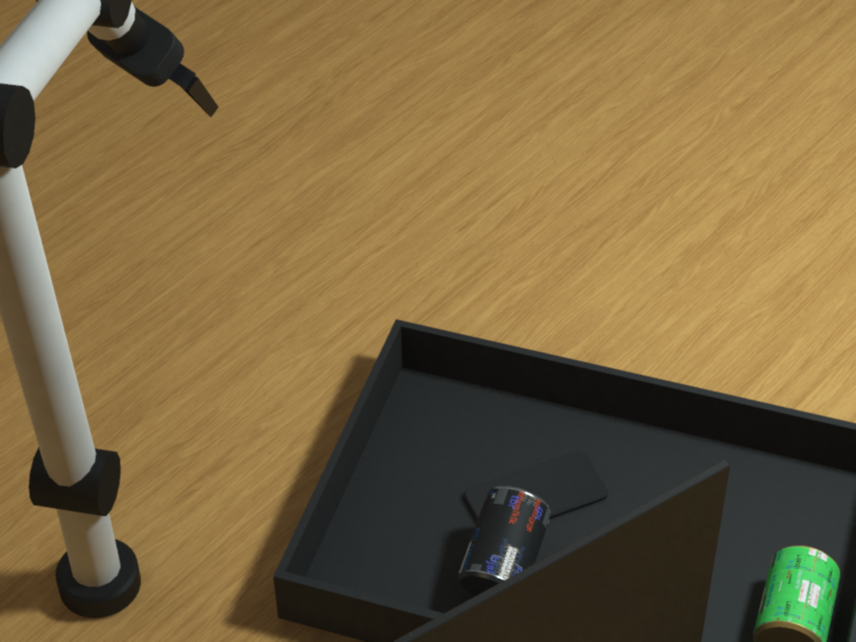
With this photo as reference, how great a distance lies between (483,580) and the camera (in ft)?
6.335

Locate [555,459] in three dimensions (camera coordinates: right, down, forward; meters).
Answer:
(0.148, 0.161, 2.114)

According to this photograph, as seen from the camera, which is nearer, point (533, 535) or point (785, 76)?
point (533, 535)

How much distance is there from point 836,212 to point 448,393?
61.0cm

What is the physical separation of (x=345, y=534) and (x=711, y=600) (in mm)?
412

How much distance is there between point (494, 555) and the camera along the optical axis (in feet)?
6.341

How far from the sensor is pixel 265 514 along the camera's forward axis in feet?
6.812

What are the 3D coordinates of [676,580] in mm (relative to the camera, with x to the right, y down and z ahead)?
(220, 230, 1616)

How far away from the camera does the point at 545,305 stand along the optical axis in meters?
2.308

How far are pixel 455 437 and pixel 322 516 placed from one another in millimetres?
212

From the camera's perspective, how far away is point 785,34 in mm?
2701

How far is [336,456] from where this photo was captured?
203.8 centimetres

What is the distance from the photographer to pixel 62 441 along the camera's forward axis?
1.790 meters

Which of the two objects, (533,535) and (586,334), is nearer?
(533,535)

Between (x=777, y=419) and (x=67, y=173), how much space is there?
103.5 centimetres

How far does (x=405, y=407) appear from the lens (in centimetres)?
218.6

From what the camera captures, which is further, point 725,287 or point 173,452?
point 725,287

